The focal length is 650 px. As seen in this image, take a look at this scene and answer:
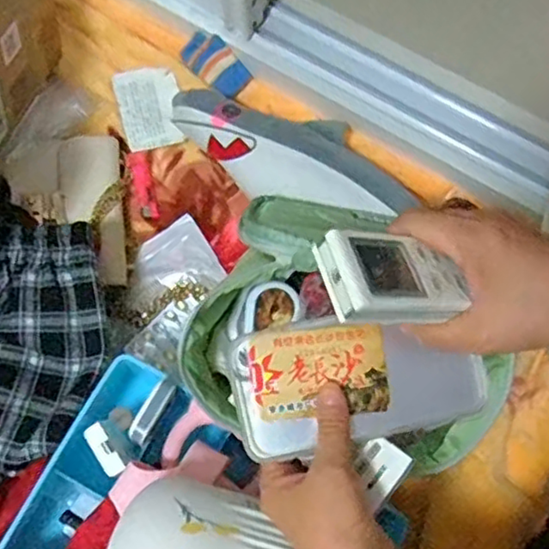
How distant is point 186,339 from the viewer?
1.723ft

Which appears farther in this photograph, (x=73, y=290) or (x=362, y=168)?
(x=362, y=168)

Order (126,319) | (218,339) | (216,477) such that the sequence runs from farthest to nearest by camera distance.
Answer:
(126,319), (218,339), (216,477)

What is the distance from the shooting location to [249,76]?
77.9cm

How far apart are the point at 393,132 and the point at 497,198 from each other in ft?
0.447

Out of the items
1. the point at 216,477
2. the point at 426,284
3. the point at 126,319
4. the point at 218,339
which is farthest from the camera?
the point at 126,319

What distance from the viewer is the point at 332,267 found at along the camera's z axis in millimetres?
317

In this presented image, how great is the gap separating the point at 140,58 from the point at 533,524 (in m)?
0.687

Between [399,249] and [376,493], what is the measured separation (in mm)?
152

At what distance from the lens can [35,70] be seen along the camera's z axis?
0.763 metres

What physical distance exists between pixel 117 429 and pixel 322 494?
337 mm

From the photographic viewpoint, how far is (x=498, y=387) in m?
0.527

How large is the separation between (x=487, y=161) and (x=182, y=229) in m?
0.345

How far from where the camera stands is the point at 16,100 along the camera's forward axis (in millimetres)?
715

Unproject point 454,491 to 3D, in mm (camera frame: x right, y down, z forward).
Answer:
(173, 208, 615)

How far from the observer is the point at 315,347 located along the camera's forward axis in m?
0.399

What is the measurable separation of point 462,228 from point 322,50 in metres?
0.482

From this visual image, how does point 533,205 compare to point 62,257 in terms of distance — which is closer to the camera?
point 62,257

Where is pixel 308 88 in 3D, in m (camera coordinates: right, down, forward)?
(0.040, -0.214, 0.751)

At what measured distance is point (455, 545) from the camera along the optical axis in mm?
607

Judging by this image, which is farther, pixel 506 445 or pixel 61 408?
pixel 506 445

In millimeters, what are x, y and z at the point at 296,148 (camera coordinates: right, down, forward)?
(24, -134, 691)

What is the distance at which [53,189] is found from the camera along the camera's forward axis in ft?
2.355
